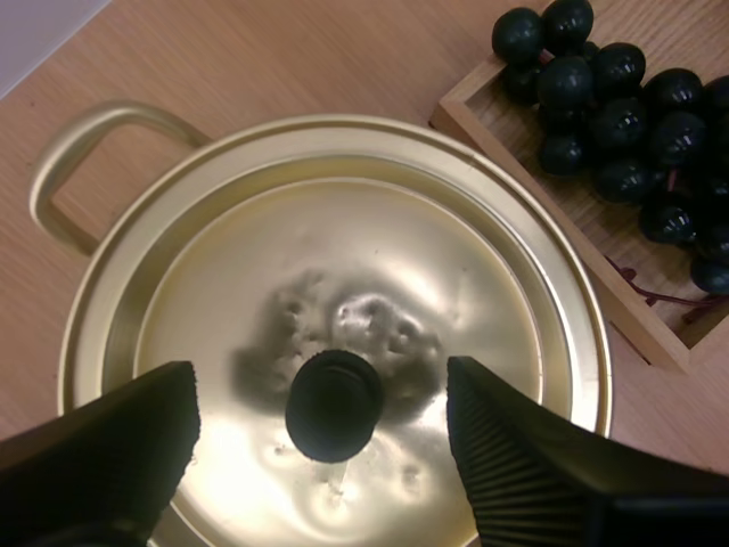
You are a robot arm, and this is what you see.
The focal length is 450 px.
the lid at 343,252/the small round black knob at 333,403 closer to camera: The small round black knob.
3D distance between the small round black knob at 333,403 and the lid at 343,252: 4.8 cm.
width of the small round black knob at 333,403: 2.4 cm.
